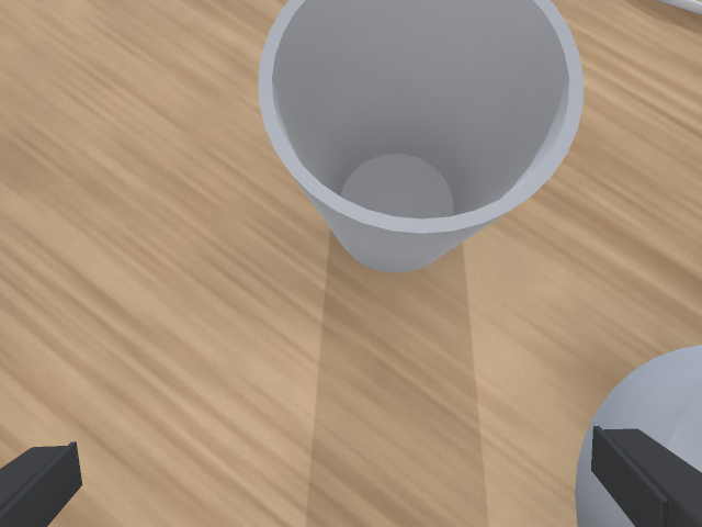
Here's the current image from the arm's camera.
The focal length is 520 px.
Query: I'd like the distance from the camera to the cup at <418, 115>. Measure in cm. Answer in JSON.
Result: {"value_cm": 17.4}
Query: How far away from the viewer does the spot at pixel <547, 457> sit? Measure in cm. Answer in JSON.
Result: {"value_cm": 17.7}
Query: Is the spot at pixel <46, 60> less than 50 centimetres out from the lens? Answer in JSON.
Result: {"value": true}
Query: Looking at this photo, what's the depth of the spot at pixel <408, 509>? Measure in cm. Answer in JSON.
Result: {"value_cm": 17.4}
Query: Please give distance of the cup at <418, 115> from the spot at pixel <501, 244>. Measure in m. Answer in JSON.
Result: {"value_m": 0.057}
